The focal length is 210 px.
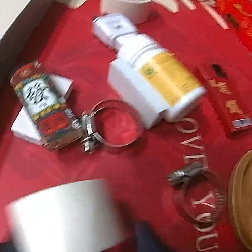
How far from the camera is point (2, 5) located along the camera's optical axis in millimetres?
196

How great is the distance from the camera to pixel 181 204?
0.127 meters

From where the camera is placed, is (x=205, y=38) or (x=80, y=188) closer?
(x=80, y=188)

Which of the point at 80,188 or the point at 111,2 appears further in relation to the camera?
the point at 111,2

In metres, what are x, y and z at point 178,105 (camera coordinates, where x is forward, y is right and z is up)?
(0.129, 0.033, 0.014)

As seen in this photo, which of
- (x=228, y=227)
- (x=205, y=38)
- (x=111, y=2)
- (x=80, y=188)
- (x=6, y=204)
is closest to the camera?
(x=80, y=188)

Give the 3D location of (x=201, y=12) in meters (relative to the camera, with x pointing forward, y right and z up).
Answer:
(0.258, 0.115, 0.167)

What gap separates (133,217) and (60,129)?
0.069 metres

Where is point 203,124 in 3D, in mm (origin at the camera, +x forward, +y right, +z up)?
(163, 63, 4)

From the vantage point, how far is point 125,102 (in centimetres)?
14.5

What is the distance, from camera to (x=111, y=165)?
132mm

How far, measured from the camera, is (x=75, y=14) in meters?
0.199

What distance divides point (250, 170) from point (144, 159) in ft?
0.297

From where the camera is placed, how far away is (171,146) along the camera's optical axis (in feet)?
0.482

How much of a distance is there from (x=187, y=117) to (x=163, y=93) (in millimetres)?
40

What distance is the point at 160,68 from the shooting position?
134mm

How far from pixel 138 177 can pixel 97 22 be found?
0.134 meters

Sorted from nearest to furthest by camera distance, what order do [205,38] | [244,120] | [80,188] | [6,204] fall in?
[80,188]
[6,204]
[244,120]
[205,38]

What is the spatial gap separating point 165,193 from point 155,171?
16 millimetres

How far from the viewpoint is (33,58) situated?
161 mm

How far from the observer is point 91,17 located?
200mm

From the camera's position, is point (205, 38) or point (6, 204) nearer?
point (6, 204)

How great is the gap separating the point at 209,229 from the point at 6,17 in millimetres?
273
